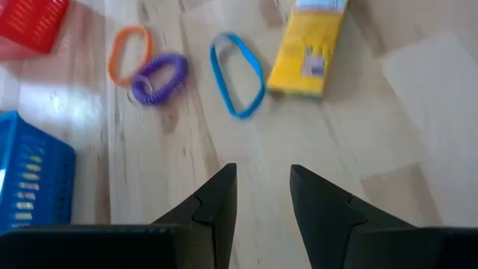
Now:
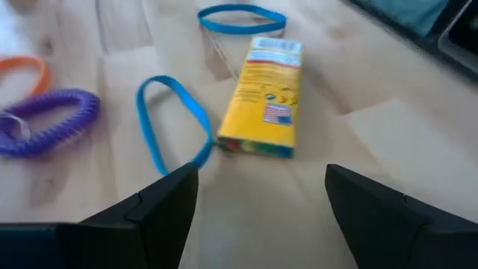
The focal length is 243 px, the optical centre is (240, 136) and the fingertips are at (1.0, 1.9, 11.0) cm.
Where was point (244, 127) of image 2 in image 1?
[286, 78]
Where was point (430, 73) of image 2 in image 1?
out of view
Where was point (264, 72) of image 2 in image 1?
[307, 21]
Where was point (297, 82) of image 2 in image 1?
[337, 29]
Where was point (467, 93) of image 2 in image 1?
out of view
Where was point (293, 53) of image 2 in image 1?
out of view
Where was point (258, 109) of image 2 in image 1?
[298, 61]
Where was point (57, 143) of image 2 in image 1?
[168, 94]
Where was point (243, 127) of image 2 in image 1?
[285, 78]
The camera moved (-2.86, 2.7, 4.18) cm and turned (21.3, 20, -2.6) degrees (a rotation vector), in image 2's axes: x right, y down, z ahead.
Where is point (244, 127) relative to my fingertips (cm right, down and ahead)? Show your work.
Same point in image 1: (286, 78)
Lens distortion: small
With the camera's turn undone = (286, 78) rotated by (-21.3, -20, 2.6) degrees = (200, 171)
Shift in x = 200 - 244 = -44 px
Pixels from centre = 200 - 240 = -40 px
Depth = (focal length × move right - pixels from centre × move ahead) / shift = (243 × (-2.86) - (-40) × 4.18) / (-44) = (-694.98 - (-167.2)) / (-44) = -527.78 / (-44) = 12.0 cm
Right of the camera = (x - centre x) × depth / focal length = (244 - 240) × 12.0 / 243 = 0.2 cm
Down from the camera = (y - centre y) × depth / focal length = (127 - 136) × 12.0 / 243 = -0.4 cm
Offset = (right, down, depth) - fingertips = (0.2, -0.4, 12.0) - (1.0, 1.9, 11.0) = (-0.8, -2.3, 1.0) cm
Would the fingertips close on that exact spot? no
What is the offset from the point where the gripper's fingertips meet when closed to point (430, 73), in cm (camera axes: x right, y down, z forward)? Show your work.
Same point in image 1: out of view, so can't triangulate
Depth ≈ 16.3 cm
Right of the camera ≈ 13.0 cm
Down from the camera ≈ -4.3 cm
Offset = (right, down, depth) - fingertips = (13.0, -4.3, 16.3) - (1.0, 1.9, 11.0) = (12.0, -6.2, 5.3) cm
Would the fingertips close on that exact spot? no
